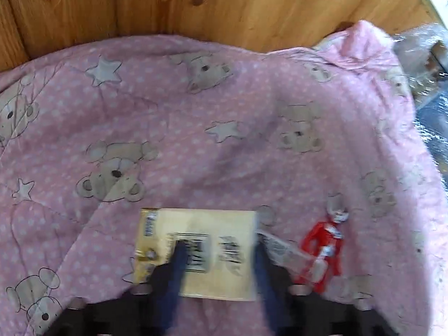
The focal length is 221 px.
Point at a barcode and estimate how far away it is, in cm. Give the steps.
Location: (150, 224)
Edge pixels: (147, 236), (152, 211)
Size in the image = sqrt((152 - 147)**2 + (236 - 211)**2) = 25 px
Physical size ~ 1.6 cm
Depth = focal length * physical size / size in the image = 221 * 1.6 / 25 = 14.1 cm
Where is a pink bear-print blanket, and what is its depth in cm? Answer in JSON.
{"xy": [183, 126], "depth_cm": 17.3}
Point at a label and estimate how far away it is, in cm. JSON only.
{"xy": [277, 245], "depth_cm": 15.8}
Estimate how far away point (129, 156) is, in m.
0.156
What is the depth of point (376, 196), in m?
0.210
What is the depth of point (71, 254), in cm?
12.7
